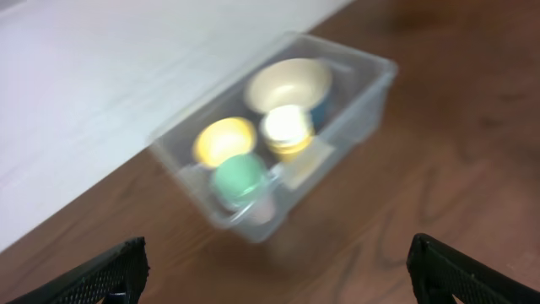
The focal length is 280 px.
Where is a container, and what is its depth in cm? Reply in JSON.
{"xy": [363, 71], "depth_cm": 49.8}
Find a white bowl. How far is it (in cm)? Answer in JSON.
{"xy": [293, 83], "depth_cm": 59.0}
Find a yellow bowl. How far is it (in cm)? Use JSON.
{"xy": [225, 140], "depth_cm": 56.8}
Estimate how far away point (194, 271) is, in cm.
46.9
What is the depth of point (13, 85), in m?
0.478
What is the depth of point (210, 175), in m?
0.511
